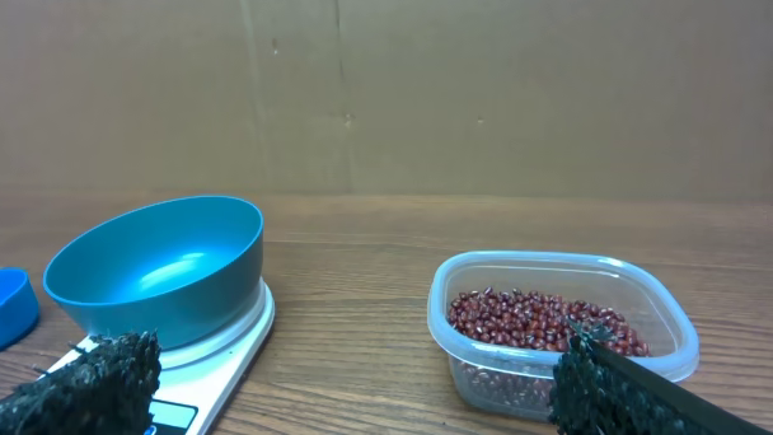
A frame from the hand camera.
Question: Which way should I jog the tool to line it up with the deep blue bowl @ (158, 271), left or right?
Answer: Left

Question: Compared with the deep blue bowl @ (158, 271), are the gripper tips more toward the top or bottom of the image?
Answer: Bottom

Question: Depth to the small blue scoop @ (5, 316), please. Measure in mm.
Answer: 375 mm

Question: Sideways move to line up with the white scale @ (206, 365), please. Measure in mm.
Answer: Left 121 mm

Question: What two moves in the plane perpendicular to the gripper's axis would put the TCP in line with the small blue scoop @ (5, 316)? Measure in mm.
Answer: Left 329 mm / down 178 mm

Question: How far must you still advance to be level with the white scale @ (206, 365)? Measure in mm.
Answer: 163 mm

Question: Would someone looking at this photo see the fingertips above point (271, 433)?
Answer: Yes

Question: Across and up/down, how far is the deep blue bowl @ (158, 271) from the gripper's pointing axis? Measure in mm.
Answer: Left 202 mm / down 156 mm

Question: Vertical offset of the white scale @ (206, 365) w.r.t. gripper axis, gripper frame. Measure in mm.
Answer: Down 173 mm

